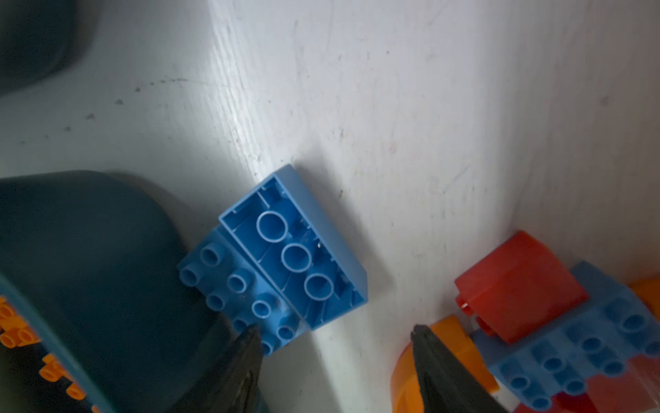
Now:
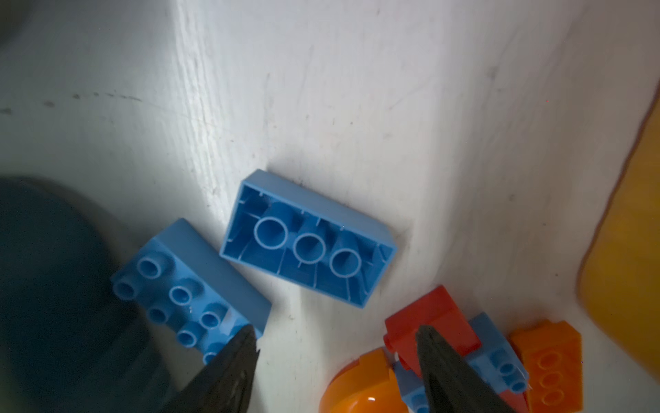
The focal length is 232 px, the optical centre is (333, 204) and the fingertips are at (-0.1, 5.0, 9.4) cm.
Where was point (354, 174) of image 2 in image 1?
[397, 111]
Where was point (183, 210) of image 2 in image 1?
[233, 183]
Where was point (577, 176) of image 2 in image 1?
out of view
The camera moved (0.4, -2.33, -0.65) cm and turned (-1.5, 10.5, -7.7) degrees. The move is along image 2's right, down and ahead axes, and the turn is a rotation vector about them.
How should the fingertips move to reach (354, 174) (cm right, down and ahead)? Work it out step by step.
Same point in image 1: (397, 111)
Lens distortion: small
Without the rotation = (397, 111) rotated by (1.5, -10.5, 7.7) degrees = (365, 114)
Shift in y = 114 - 174 = -60 px
Pixels from centre = 114 - 204 = -90 px
Depth = (focal length * move down - pixels from centre * move ahead) / shift = (232 * (-2.33) - (-90) * (-0.65)) / (-60) = (-540.56 - 58.5) / (-60) = -599.06 / (-60) = 10.0 cm
Right of the camera = (x - centre x) * depth / focal length = (354 - 333) * 10.0 / 232 = 0.9 cm
Down from the camera = (y - centre y) * depth / focal length = (174 - 204) * 10.0 / 232 = -1.3 cm
From the fingertips = (right, down, depth) - fingertips = (0.9, -1.3, 10.0) - (-0.1, 5.0, 9.4) = (1.0, -6.3, 0.6) cm
Would the fingertips close on that exact spot? no
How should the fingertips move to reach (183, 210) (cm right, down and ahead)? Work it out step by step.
Same point in image 1: (233, 183)
Lens distortion: small
Without the rotation = (233, 183) rotated by (1.5, -10.5, 7.7) degrees = (182, 157)
Shift in y = 157 - 210 = -53 px
Pixels from centre = 157 - 204 = -47 px
Depth = (focal length * move down - pixels from centre * move ahead) / shift = (232 * (-2.33) - (-47) * (-0.65)) / (-53) = (-540.56 - 30.55) / (-53) = -571.11 / (-53) = 10.8 cm
Right of the camera = (x - centre x) * depth / focal length = (183 - 333) * 10.8 / 232 = -7.0 cm
Down from the camera = (y - centre y) * depth / focal length = (210 - 204) * 10.8 / 232 = 0.3 cm
From the fingertips = (right, down, depth) - fingertips = (-7.0, 0.3, 10.8) - (-0.1, 5.0, 9.4) = (-6.9, -4.7, 1.4) cm
Would the fingertips close on that exact spot? no
